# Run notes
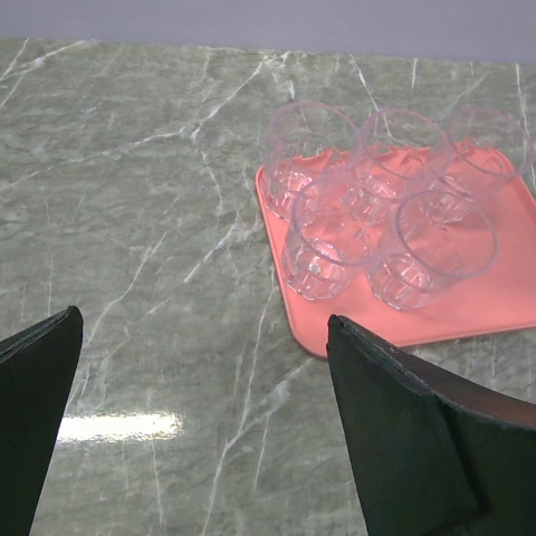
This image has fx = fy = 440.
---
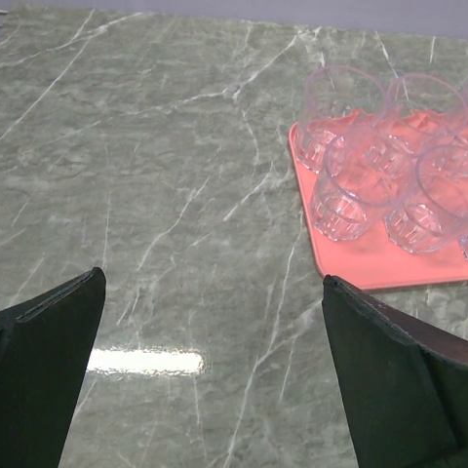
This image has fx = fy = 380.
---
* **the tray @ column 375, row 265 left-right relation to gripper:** right
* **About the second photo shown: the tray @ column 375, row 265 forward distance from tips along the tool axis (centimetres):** 15.0
